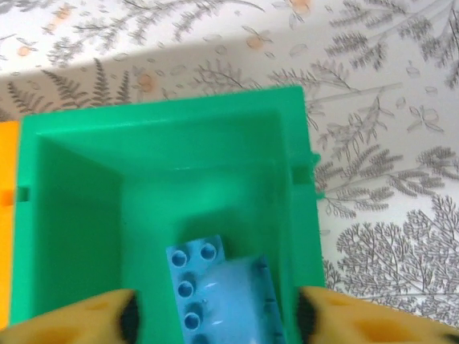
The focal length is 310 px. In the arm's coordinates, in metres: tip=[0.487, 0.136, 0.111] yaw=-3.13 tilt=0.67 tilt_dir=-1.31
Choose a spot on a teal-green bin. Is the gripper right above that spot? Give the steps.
Teal-green bin: pixel (67, 208)
Going straight down, the gripper lands at: (239, 282)
Gap right in the image ≈ -0.077 m
Gap up in the image ≈ 0.035 m
Image right, in the arm's axes = (cos(yaw), sin(yaw)) = (cos(-3.13), sin(-3.13)) = (-1.000, -0.012)
Image up, in the arm's axes = (-sin(yaw), cos(yaw)) = (0.012, -1.000)
Move = gap right * image right + gap up * image up = -0.077 * (-1.000, -0.012) + 0.035 * (0.012, -1.000) = (0.077, -0.034) m
New position = tip + move = (0.487, 0.136) + (0.077, -0.034) = (0.564, 0.102) m
Length of the move = sqrt(0.077^2 + (-0.034)^2) = 0.084 m
Lined up (within 0.02 m)? 0.084 >= 0.02, so no
